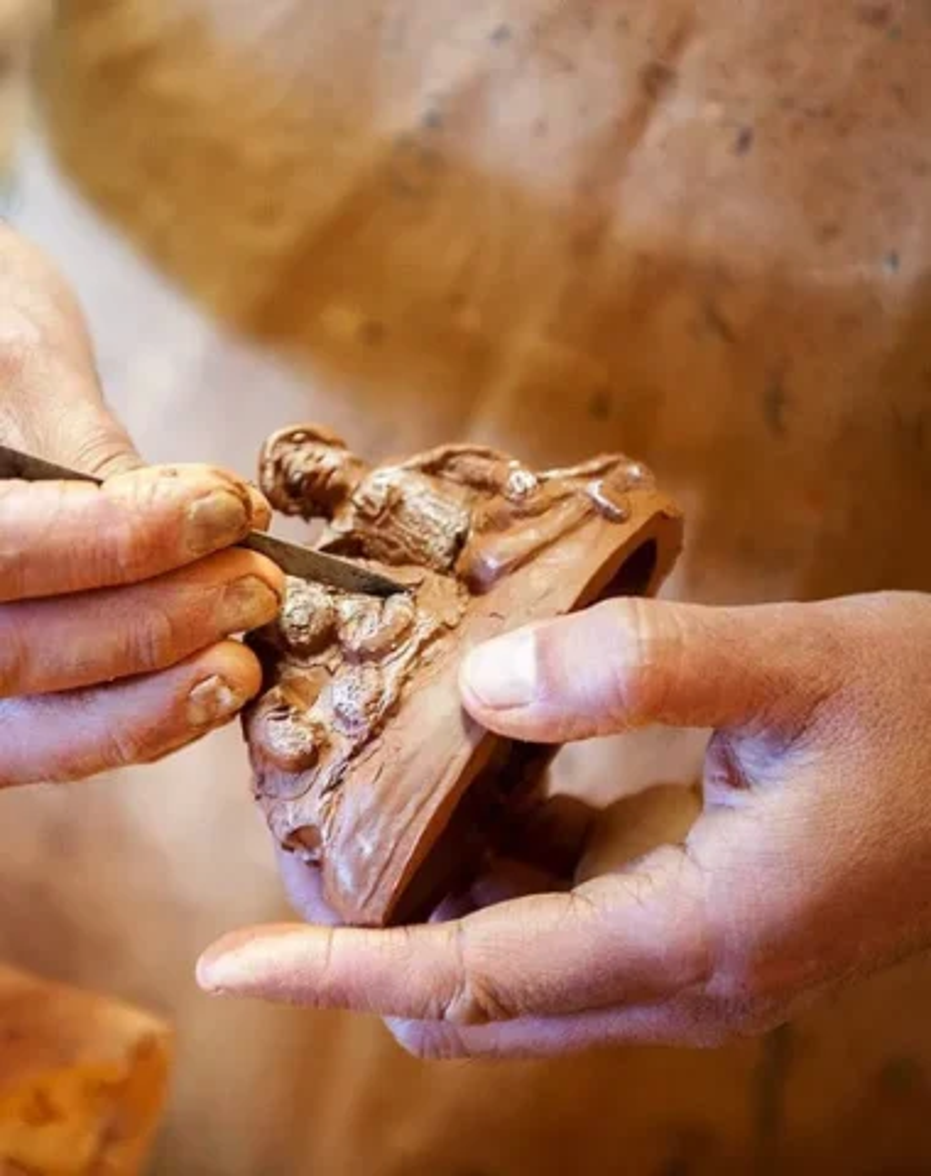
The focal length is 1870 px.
Measured from the camera, the farther of point (650,648) and point (606,260) is point (606,260).
Looking through the camera, the clay sculpture is about 11.7 inches away.
The distance of the clay sculpture at (403,652) from point (650,648) is about 1.7 inches.
The camera is separated from point (383,893) by 11.3 inches.
Point (96,520) appears at a camera distance of 11.0 inches.
